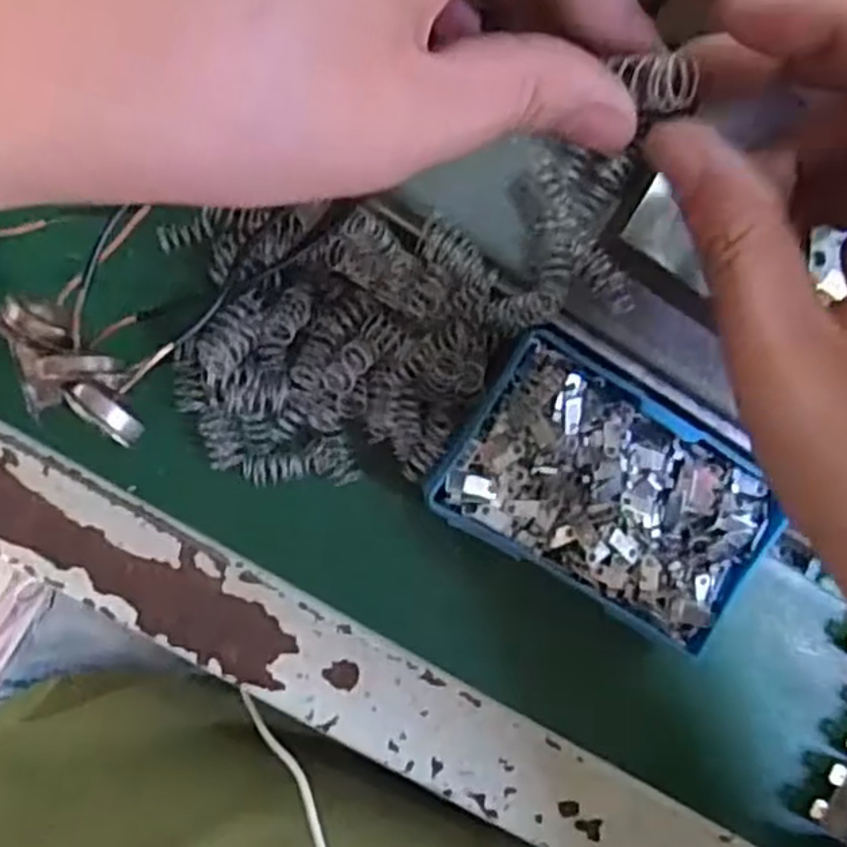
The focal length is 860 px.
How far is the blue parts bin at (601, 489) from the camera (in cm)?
30.7
